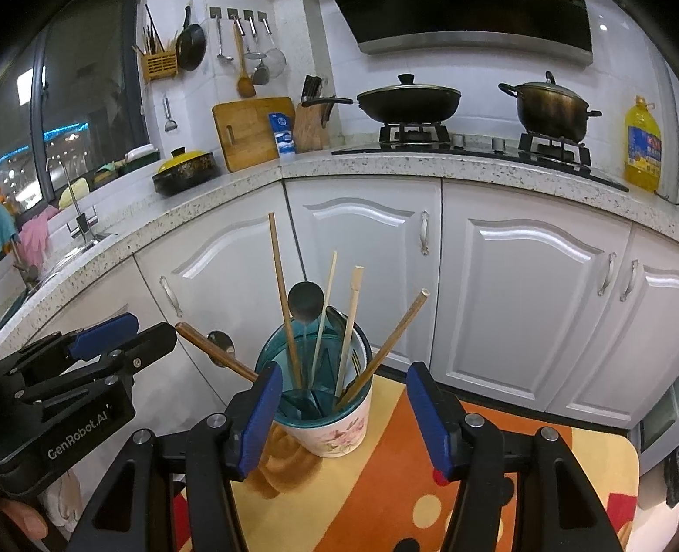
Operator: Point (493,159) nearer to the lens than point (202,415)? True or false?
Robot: True
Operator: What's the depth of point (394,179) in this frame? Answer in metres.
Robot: 0.566
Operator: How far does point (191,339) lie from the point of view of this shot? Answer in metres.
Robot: 0.184
